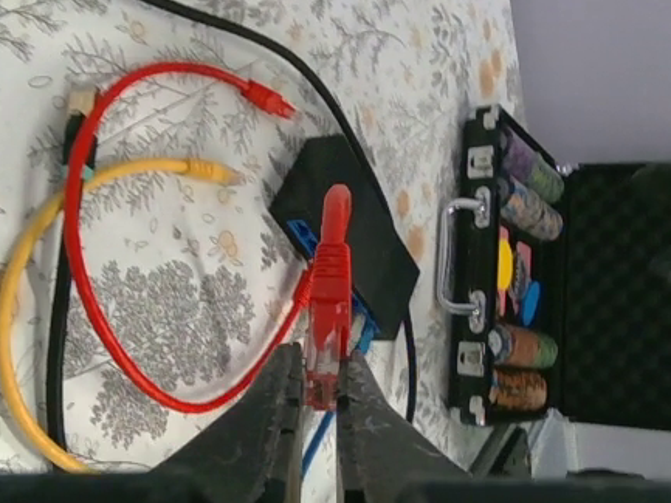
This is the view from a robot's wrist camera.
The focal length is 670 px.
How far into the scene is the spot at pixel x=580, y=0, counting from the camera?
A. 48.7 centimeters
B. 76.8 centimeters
B. 76.8 centimeters
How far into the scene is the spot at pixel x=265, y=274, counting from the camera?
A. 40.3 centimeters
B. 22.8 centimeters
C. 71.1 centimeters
A. 40.3 centimeters
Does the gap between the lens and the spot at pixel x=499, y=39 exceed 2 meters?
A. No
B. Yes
A. No
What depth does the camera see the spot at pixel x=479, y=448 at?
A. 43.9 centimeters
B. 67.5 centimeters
B. 67.5 centimeters
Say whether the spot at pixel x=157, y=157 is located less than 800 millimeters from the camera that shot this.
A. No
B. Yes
B. Yes
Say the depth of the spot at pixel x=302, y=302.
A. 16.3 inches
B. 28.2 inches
A. 16.3 inches
